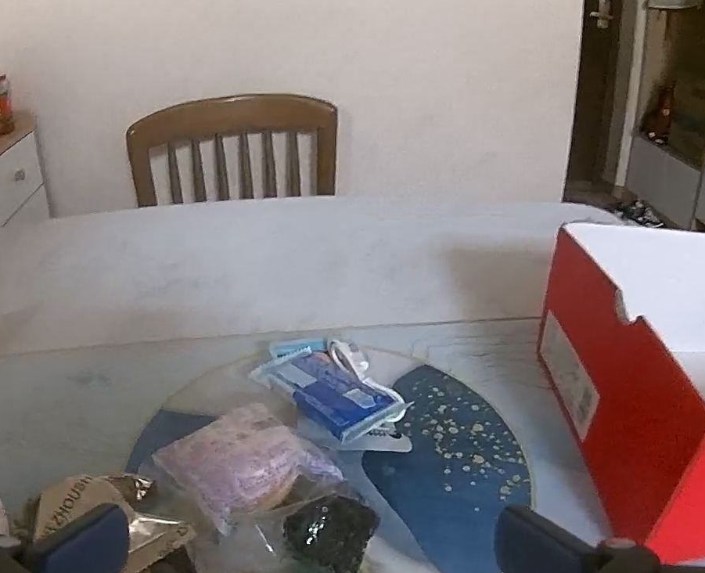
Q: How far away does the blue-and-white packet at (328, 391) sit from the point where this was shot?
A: around 31.8 cm
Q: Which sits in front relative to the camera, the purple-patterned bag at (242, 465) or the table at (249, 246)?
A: the purple-patterned bag
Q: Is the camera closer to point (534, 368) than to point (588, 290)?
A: no
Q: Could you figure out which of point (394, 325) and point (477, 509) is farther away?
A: point (394, 325)
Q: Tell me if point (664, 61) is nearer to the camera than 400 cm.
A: yes
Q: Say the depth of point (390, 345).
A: around 41.8 cm
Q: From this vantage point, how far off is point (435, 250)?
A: around 55.7 cm
